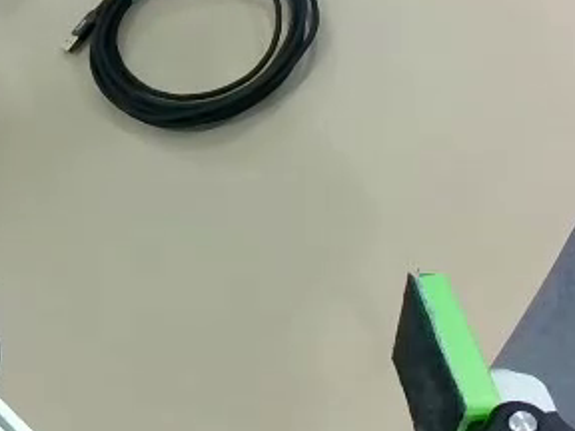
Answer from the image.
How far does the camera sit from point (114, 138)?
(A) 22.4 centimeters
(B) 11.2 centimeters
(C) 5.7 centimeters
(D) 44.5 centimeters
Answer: (D)
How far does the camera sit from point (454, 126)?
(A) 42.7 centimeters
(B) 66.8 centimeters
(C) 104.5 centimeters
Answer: (A)
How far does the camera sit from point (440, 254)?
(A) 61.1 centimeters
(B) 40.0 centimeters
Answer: (B)
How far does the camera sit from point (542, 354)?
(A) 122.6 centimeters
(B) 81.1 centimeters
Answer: (A)
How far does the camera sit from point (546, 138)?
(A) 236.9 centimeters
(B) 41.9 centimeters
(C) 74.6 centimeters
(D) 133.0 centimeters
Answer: (B)
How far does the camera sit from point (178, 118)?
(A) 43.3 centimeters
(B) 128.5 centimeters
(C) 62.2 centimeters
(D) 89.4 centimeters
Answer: (A)
